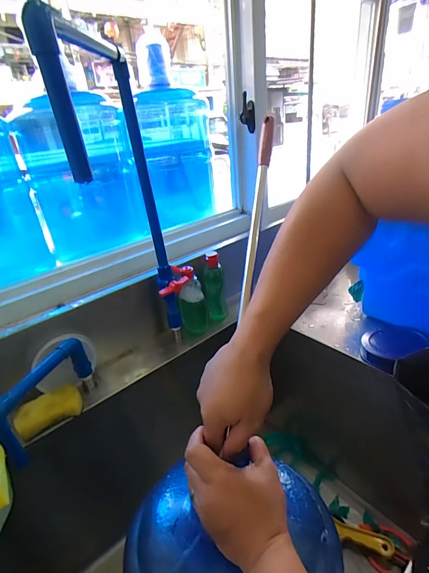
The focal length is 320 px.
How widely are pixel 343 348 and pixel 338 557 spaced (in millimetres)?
342

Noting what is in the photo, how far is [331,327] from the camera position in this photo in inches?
27.73

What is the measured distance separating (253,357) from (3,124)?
25.74 inches

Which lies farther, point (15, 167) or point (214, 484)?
point (15, 167)

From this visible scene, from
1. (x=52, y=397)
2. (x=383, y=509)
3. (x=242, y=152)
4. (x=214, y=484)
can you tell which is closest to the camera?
(x=214, y=484)

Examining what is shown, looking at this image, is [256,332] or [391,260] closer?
[256,332]

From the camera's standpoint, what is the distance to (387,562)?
632mm

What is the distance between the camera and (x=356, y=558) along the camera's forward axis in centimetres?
65.1

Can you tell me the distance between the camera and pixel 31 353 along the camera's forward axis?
1.889 feet

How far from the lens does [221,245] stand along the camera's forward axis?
78.3 centimetres

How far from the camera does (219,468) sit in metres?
0.323

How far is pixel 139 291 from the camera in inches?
25.81

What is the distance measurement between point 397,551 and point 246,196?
892 mm

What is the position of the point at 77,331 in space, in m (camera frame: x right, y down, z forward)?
(-0.257, 0.084, 0.606)

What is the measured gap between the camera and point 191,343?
2.297 feet

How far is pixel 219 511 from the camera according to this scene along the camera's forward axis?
11.92 inches

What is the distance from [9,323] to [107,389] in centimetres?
22.0

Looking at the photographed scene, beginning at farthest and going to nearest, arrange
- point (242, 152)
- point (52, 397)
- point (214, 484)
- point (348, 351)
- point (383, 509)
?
point (242, 152), point (383, 509), point (348, 351), point (52, 397), point (214, 484)

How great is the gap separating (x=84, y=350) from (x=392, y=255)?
590mm

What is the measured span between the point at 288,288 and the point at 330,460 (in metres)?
0.677

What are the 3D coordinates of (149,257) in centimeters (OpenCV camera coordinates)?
(-14.9, -6.7, 73.8)

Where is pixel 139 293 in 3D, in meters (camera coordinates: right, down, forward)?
(-0.153, 0.014, 0.659)

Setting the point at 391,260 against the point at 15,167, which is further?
the point at 15,167
